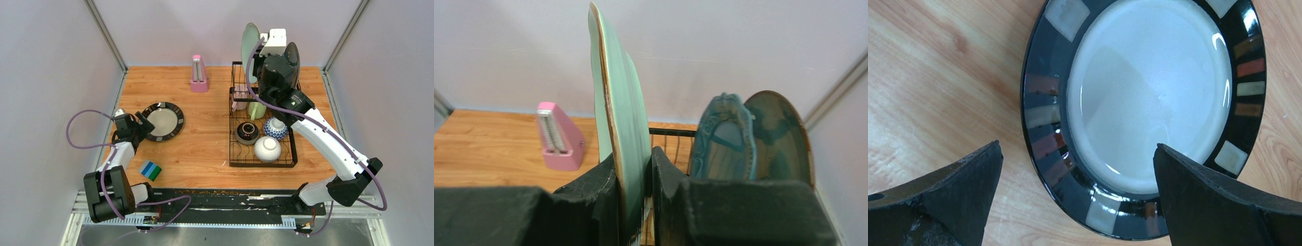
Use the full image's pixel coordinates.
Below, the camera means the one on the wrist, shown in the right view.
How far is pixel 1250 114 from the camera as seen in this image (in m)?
0.24

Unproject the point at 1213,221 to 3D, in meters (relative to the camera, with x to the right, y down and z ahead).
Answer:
(0.041, 0.032, 0.086)

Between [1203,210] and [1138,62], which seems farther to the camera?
[1138,62]

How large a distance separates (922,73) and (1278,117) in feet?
1.15

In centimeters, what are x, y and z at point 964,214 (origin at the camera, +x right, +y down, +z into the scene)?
(-4.6, 3.5, 10.0)

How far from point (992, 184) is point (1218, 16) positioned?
0.705 ft

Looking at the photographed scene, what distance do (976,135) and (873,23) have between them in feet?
0.27

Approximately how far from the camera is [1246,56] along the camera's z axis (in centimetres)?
23.4

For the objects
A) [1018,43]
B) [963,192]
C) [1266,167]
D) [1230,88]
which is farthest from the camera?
[1266,167]

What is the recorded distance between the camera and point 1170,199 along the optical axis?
0.12 meters

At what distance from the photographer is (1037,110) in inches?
6.30

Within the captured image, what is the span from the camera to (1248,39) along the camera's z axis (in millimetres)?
229

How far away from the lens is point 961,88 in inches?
6.36

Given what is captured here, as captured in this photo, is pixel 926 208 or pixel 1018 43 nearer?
pixel 926 208

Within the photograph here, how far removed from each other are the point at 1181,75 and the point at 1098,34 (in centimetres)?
8.4

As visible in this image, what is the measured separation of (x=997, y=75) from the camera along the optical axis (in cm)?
16.9

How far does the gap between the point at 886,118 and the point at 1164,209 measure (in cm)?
16.0

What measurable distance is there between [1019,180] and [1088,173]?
0.05 m

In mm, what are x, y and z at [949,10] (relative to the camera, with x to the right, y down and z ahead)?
(-80, -67, 152)

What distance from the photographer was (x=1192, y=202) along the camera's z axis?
0.10 m

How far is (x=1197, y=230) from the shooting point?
96 millimetres

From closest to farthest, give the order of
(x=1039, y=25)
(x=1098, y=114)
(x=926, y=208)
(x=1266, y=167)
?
(x=926, y=208), (x=1039, y=25), (x=1098, y=114), (x=1266, y=167)

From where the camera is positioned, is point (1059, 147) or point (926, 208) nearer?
point (926, 208)
